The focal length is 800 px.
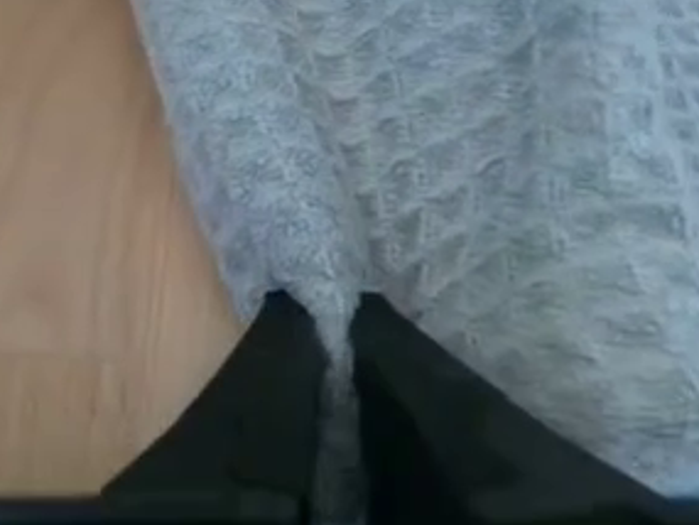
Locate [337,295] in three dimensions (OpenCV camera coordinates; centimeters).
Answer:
(-0.2, 0.4, 10.2)

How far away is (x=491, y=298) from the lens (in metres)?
0.114

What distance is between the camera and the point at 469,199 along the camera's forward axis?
118mm

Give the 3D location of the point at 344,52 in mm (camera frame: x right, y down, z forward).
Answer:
(-1, -33, 124)

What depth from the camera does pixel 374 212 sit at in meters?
0.116

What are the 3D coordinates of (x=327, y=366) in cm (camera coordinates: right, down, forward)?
(-0.3, 1.3, 10.3)

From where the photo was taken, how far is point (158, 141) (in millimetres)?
106

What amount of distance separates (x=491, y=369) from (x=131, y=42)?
0.068 meters

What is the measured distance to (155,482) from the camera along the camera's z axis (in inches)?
2.36

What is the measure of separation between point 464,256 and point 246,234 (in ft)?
0.106

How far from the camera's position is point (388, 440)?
0.080 meters

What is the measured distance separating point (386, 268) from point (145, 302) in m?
0.034

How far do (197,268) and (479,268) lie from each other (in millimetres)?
40

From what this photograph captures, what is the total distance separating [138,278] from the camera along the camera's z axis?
10.3 centimetres

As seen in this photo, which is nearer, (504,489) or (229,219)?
(504,489)

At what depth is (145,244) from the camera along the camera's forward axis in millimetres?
104

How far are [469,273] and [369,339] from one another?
0.027 m

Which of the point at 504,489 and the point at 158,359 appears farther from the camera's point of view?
the point at 158,359

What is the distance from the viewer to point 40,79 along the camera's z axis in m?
0.109
